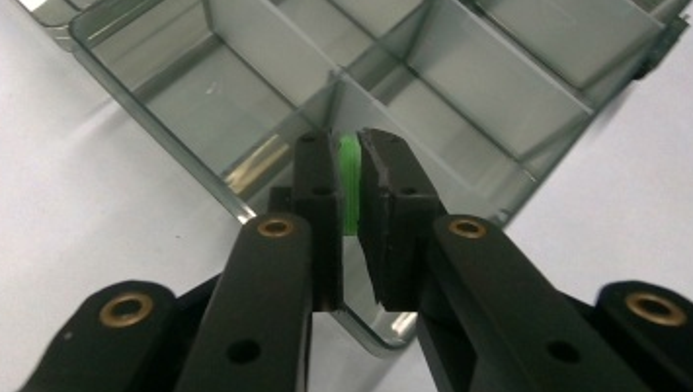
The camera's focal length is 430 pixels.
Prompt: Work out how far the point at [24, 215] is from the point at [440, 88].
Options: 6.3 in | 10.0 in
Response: 6.3 in

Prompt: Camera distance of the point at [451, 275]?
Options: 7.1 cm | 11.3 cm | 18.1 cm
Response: 7.1 cm

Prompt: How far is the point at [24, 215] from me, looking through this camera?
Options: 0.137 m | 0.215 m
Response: 0.137 m

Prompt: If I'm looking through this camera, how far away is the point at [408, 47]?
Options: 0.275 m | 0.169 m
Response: 0.169 m

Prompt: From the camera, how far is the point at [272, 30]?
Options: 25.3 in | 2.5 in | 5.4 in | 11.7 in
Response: 5.4 in

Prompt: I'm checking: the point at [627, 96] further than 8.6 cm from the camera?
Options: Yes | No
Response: Yes

